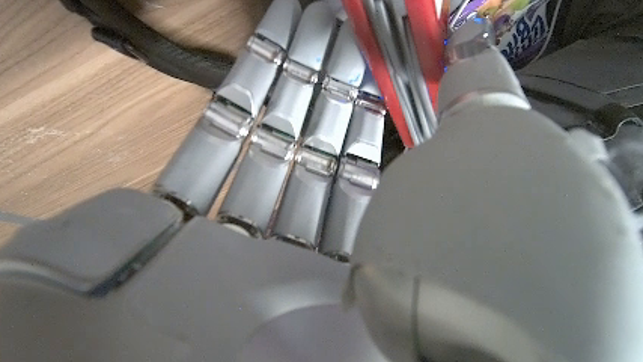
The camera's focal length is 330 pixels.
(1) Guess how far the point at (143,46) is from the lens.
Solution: 23.1 cm.
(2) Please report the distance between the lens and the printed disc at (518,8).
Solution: 33.5 cm.
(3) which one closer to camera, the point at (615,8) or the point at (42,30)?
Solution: The point at (42,30).
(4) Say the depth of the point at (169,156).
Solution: 42.2 cm.
